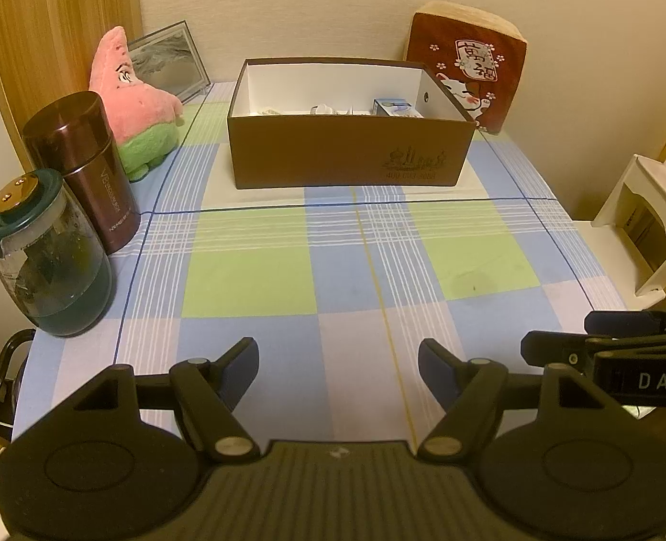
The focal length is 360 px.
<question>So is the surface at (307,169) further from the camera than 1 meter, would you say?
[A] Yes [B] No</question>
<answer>[B] No</answer>
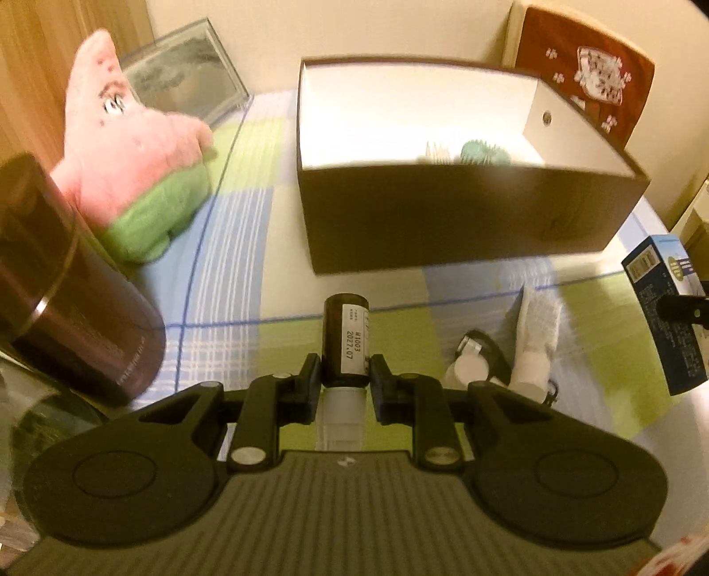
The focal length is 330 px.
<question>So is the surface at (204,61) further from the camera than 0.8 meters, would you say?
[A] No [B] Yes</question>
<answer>[A] No</answer>
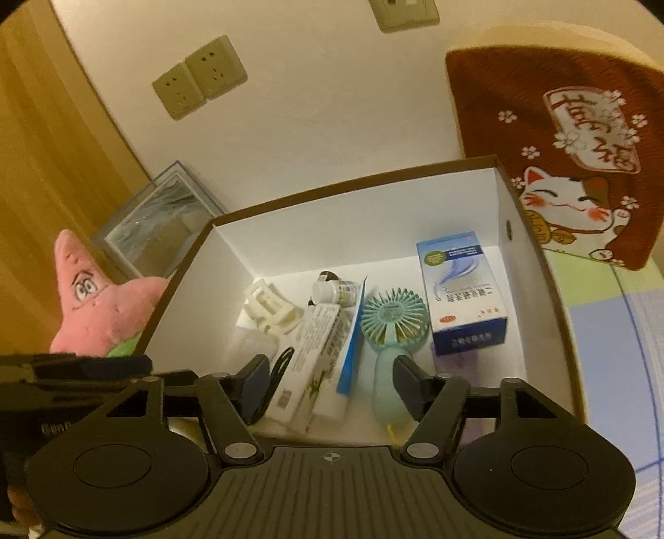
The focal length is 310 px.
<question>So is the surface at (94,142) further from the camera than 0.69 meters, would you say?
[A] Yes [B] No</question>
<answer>[B] No</answer>
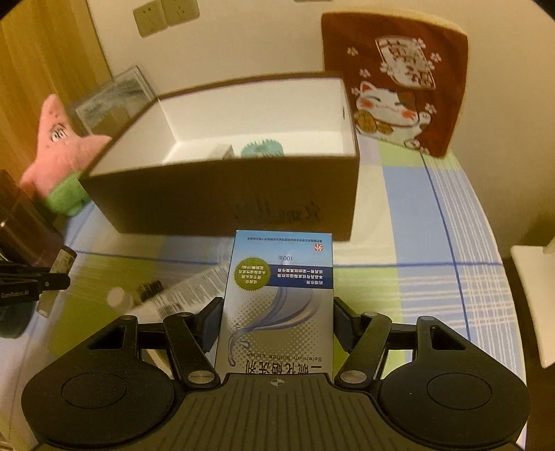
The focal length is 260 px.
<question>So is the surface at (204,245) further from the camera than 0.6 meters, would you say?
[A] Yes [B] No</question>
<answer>[B] No</answer>
